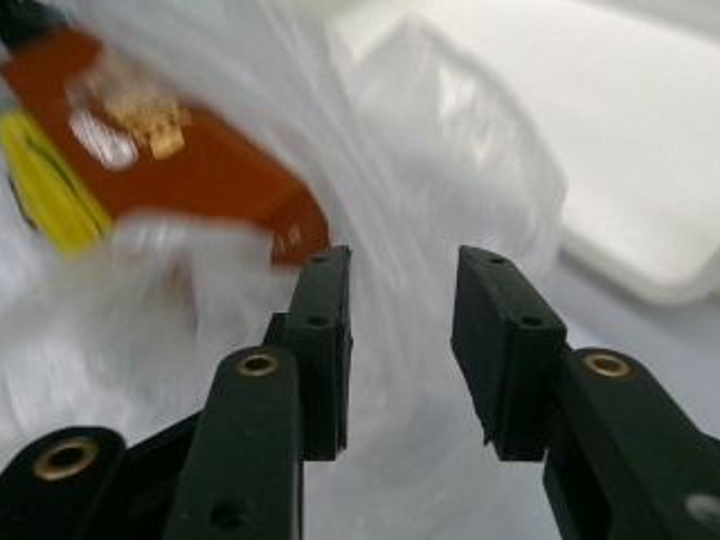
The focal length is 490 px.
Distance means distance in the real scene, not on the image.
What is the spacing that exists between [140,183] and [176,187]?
0.048 ft

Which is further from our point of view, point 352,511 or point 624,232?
point 624,232

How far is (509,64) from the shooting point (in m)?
0.26

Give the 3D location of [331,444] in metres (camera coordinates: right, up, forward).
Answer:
(-0.004, -0.027, 0.077)

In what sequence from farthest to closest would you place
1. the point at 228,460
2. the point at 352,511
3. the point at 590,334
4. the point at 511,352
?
the point at 590,334
the point at 352,511
the point at 511,352
the point at 228,460

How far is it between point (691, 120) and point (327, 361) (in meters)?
0.23

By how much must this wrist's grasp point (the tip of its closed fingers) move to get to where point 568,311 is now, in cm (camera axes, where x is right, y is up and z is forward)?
(6.4, -0.8, 5.9)

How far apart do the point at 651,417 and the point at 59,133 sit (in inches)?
8.27

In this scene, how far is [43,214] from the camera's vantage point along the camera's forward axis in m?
0.19

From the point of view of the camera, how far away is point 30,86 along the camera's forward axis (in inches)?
8.28

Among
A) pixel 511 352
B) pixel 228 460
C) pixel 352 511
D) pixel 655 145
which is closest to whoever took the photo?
pixel 228 460

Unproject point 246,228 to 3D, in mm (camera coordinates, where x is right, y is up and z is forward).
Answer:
(-31, 12, 136)

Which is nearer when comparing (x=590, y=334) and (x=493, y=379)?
(x=493, y=379)

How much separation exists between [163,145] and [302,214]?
6.1 cm

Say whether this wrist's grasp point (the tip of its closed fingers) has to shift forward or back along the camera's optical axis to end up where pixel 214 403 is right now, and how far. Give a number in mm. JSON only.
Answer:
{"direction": "back", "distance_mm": 50}

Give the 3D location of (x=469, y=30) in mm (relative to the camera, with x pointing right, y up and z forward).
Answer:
(63, 138, 280)

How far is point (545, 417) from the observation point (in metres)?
0.07

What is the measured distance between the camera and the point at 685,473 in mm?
49

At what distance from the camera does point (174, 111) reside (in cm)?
18.5

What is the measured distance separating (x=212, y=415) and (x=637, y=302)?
0.16 metres

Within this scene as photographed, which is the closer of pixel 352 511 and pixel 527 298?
pixel 527 298

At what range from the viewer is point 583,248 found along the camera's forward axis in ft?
0.60

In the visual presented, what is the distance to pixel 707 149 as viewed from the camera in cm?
20.7

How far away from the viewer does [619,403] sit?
61 mm

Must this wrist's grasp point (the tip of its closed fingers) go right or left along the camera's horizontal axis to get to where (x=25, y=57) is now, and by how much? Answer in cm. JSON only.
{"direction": "left", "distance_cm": 16.6}

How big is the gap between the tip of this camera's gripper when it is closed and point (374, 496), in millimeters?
68
